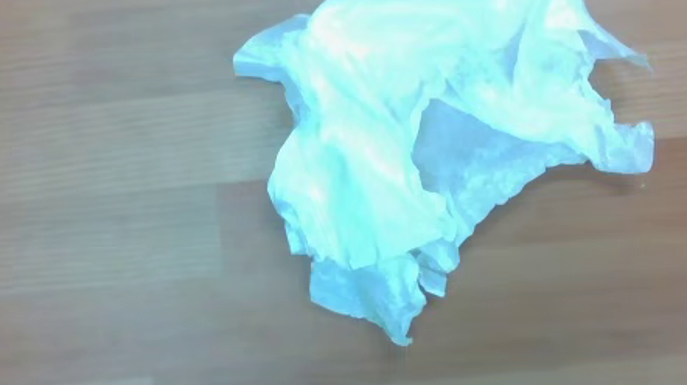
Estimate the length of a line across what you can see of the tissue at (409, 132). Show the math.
Actual span: about 15.4 cm
Endpoints: (285, 222), (585, 6)
Apparent span = sqrt((585 - 285)^2 + (222 - 6)^2) = 370 px
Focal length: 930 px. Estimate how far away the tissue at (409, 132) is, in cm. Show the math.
Depth = focal length * actual span / apparent span = 930 * 15.4 / 370 = 38.7 cm
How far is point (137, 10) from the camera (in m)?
0.42
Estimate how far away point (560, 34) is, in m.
0.39
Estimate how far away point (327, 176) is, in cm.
37.9
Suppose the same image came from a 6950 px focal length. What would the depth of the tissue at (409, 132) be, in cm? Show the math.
Depth = focal length * actual span / apparent span = 6950 * 15.4 / 370 = 289.3 cm
